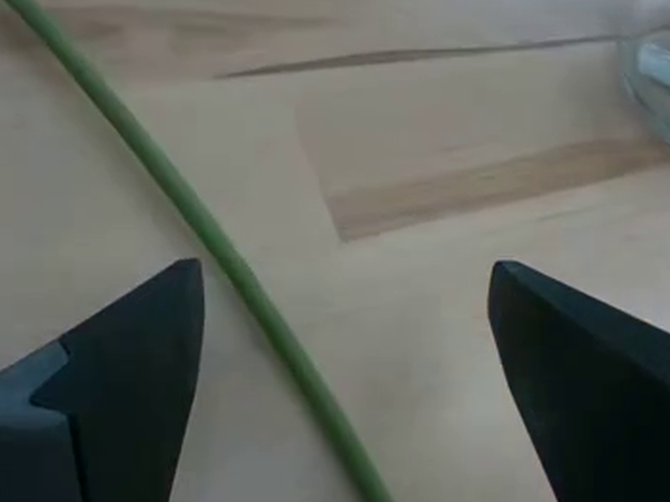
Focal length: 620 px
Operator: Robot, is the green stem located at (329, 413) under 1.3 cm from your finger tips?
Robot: no
